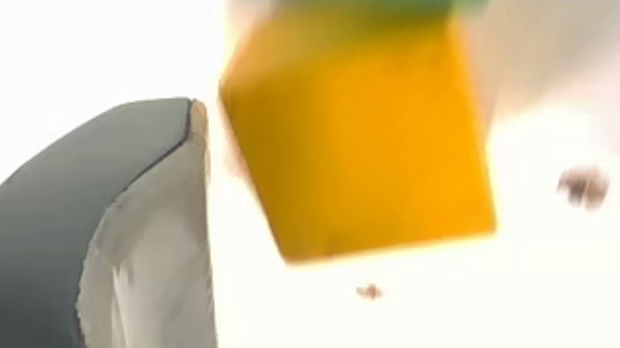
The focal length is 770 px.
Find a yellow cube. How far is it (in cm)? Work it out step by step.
Location: (345, 97)
Opposite edges: (239, 144), (474, 103)
Size in the image = √((474 - 239)² + (144 - 103)²) = 239 px
Real size ≈ 3.8 cm
Distance from the camera = focal length · real size / size in the image = 770 · 3.8 / 239 = 12.2 cm
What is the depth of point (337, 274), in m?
0.193
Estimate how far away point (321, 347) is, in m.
0.206
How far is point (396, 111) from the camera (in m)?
0.123
